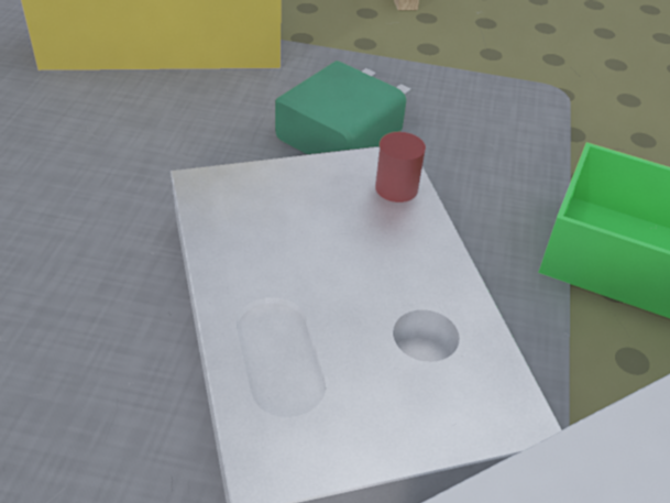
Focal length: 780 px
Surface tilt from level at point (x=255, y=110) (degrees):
0
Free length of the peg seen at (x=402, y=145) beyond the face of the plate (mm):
22
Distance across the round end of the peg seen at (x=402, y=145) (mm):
18
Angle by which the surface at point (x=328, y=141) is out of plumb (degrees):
0
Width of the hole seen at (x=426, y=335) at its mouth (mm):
23
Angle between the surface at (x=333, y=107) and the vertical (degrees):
90
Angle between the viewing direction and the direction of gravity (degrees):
46
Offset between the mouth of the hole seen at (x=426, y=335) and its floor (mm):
15
